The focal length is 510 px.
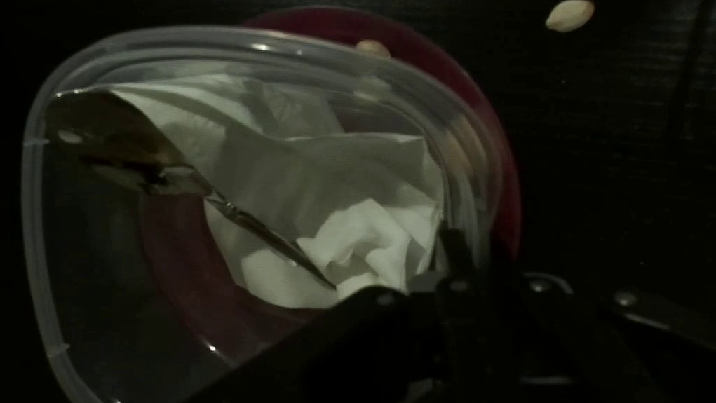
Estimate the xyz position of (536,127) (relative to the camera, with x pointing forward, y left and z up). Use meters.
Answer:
(0.231, -0.081, 0.033)

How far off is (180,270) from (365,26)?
0.514ft

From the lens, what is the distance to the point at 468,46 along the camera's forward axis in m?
0.235

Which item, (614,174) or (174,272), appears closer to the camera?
(614,174)

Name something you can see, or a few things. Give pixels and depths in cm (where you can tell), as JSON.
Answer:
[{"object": "dark metal spoon", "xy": [257, 229]}, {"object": "lid", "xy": [341, 23], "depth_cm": 22.6}]

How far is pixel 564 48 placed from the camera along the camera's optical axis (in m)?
0.223

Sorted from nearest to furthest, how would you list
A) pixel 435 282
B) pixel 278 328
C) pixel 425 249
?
1. pixel 435 282
2. pixel 425 249
3. pixel 278 328

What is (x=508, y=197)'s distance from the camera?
8.76 inches

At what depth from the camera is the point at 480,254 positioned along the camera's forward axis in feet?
0.539

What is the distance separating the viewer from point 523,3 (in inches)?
8.88

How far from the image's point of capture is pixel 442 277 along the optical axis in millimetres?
137

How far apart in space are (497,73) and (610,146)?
0.194 feet

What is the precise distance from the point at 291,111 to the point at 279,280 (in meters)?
0.073

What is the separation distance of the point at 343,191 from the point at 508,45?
104mm

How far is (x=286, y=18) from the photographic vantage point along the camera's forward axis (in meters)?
0.232

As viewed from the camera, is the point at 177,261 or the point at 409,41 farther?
the point at 177,261

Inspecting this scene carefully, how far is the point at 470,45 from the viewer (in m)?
0.234

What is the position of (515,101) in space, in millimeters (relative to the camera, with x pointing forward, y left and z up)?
(232, -71, 45)
